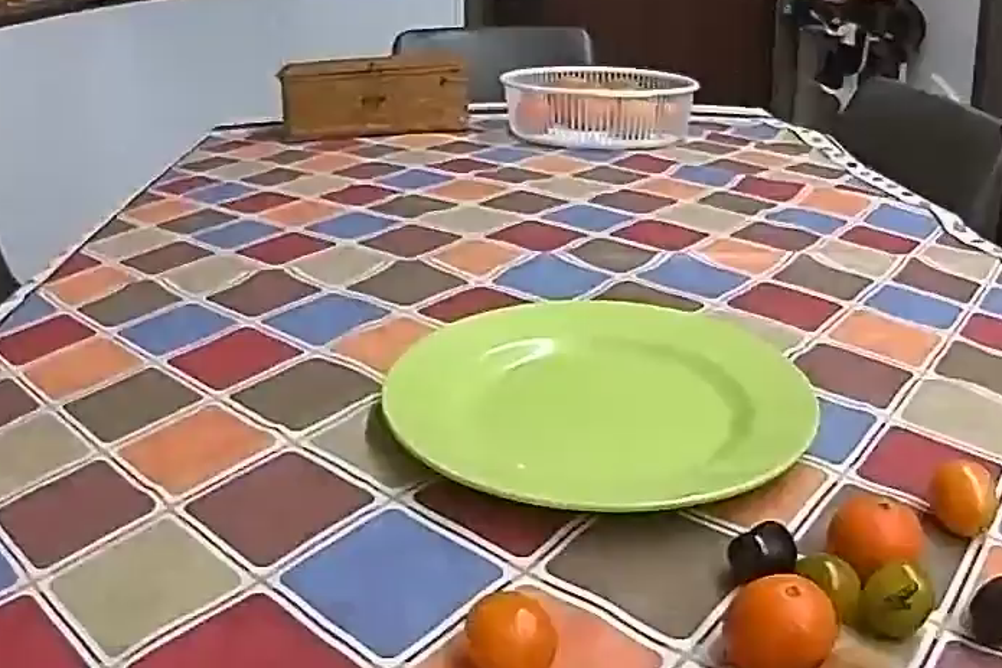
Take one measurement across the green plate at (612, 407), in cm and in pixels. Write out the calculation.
True size ≈ 21.9 cm
Edges: (382, 406), (816, 406)
Apparent size = 816 − 382 = 434 px
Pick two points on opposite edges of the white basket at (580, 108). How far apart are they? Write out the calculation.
True size ≈ 23.9 cm
Edges: (506, 108), (689, 108)
Apparent size = 689 − 506 = 183 px
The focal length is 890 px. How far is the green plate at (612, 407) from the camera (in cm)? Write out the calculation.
Distance from the camera = focal length × true size ÷ apparent size = 890 × 21.9 ÷ 434 = 44.9 cm
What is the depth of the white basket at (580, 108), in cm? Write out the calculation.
Distance from the camera = focal length × true size ÷ apparent size = 890 × 23.9 ÷ 183 = 116.2 cm
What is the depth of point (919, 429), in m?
0.451
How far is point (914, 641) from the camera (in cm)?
31.1
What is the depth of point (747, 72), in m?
2.576
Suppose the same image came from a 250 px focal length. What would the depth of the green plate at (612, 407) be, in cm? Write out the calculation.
Distance from the camera = focal length × true size ÷ apparent size = 250 × 21.9 ÷ 434 = 12.6 cm
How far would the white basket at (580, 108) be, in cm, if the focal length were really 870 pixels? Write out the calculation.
Distance from the camera = focal length × true size ÷ apparent size = 870 × 23.9 ÷ 183 = 113.6 cm
